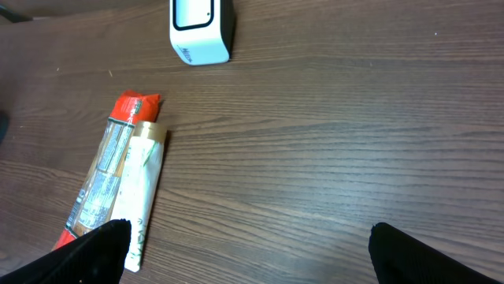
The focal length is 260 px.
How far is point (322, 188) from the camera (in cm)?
31.9
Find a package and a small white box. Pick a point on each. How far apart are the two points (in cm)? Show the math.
Package: pixel (144, 156), depth: about 37.3 cm
Small white box: pixel (201, 18), depth: about 38.1 cm
Difference in the image plane: about 22.2 cm
Depth difference = 38.1 - 37.3 = 0.8 cm
Total distance = sqrt(difference in the image plane^2 + depth difference^2) = sqrt(22.2^2 + 0.8^2) = 22.2 cm
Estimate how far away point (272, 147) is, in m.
0.36
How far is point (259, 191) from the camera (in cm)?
34.4
